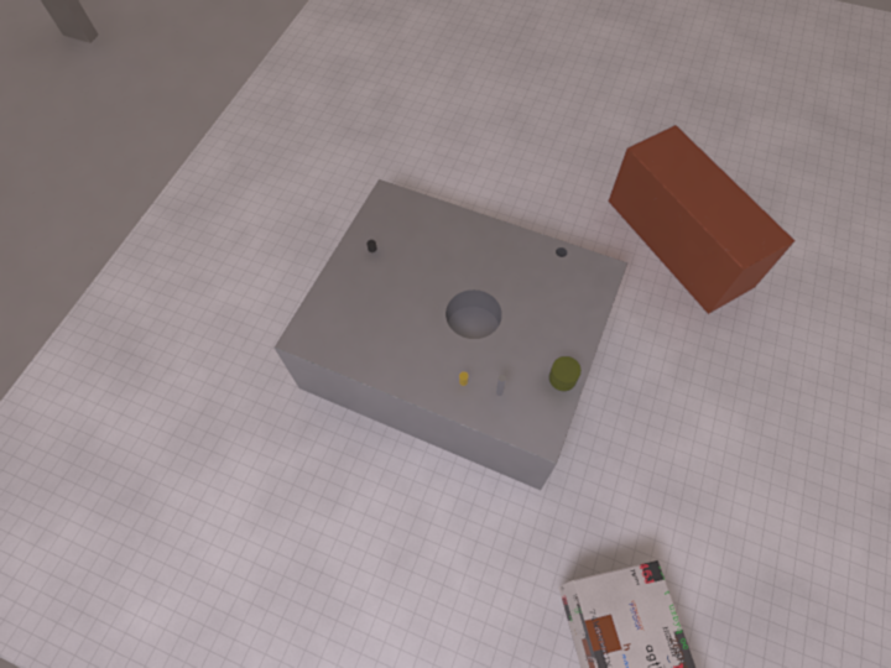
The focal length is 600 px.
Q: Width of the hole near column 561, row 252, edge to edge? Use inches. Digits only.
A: 0.3
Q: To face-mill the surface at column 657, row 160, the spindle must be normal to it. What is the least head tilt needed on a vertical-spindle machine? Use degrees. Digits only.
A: 0
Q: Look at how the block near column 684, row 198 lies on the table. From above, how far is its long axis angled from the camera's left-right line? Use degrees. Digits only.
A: 60
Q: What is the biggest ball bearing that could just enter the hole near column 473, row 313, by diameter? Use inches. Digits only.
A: 1.5
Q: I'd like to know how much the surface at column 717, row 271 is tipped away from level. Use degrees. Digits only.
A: 90
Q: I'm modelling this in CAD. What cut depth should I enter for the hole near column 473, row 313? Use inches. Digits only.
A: 0.9
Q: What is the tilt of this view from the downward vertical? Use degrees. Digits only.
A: 27
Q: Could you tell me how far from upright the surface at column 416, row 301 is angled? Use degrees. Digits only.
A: 90
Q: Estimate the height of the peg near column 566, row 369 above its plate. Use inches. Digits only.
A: 0.6
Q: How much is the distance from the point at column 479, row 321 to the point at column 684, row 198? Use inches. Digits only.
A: 7.3
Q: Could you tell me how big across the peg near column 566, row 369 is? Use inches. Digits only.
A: 0.7
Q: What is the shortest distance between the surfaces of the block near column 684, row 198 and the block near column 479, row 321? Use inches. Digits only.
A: 2.8
